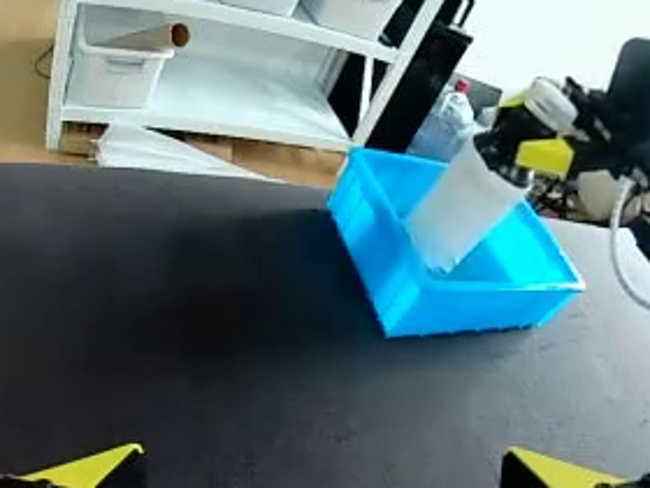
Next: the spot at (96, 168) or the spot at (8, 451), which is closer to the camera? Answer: spot at (8, 451)
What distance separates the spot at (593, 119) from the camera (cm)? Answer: 35.0
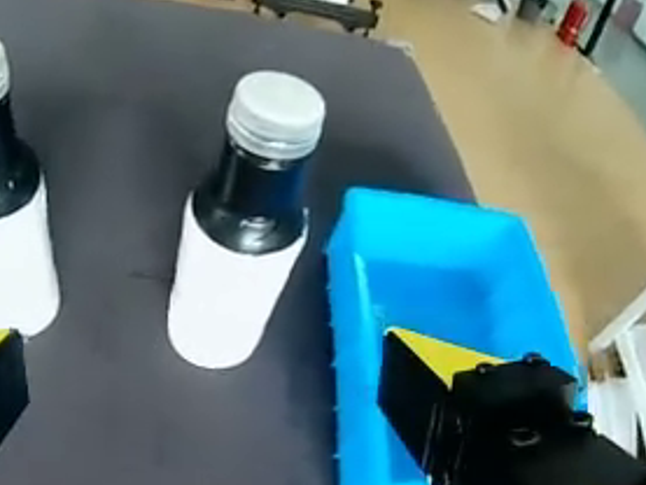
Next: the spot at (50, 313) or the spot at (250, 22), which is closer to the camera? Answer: spot at (50, 313)
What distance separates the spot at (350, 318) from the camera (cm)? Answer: 32.7
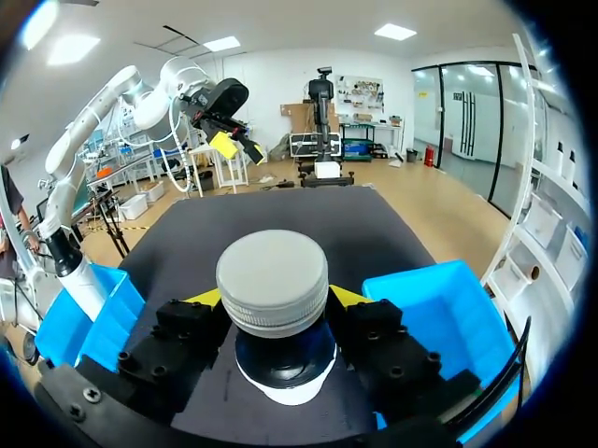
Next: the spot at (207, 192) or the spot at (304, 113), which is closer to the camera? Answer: spot at (207, 192)
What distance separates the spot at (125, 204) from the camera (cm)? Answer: 209.6
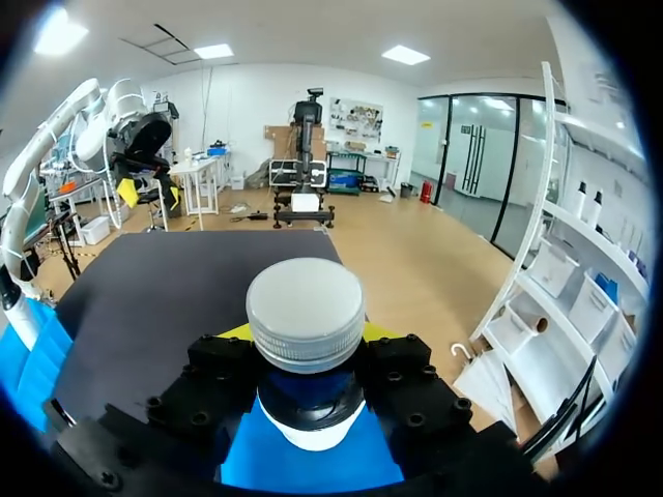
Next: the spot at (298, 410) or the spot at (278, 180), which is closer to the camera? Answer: spot at (298, 410)
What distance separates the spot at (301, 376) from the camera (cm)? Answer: 7.2
